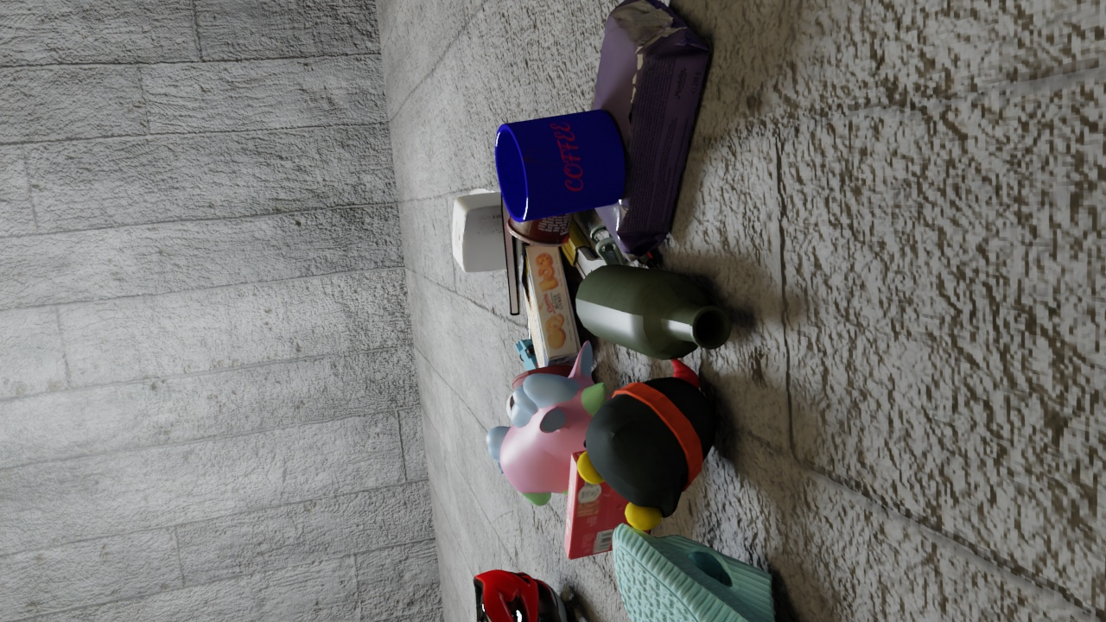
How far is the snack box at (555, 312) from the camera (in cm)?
98.1
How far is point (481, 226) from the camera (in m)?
1.143
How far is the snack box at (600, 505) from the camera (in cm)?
79.1
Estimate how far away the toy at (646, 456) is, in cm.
64.6
